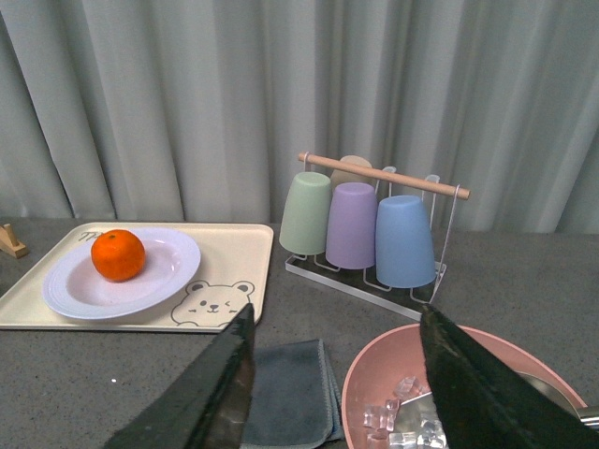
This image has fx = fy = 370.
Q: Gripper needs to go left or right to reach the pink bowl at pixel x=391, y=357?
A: Right for the pink bowl at pixel x=391, y=357.
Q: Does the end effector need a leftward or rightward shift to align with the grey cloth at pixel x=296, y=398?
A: Should be left.
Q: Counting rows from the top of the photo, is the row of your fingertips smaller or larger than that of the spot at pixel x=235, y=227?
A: The row number is larger for the fingertips.
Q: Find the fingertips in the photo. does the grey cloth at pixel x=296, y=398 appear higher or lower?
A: The grey cloth at pixel x=296, y=398 is lower in the photo.
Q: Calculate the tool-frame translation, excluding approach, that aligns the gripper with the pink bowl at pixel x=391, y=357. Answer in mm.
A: To line the gripper up with the pink bowl at pixel x=391, y=357 in its own frame, it should move 83 millimetres to the right and 227 millimetres down.
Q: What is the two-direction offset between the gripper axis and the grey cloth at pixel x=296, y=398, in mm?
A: Move the gripper 13 millimetres to the left and 287 millimetres down.
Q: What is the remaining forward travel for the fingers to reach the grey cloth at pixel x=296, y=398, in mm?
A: Close to 179 millimetres.
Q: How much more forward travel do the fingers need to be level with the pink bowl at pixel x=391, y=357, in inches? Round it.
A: 7 inches in the pointing direction.
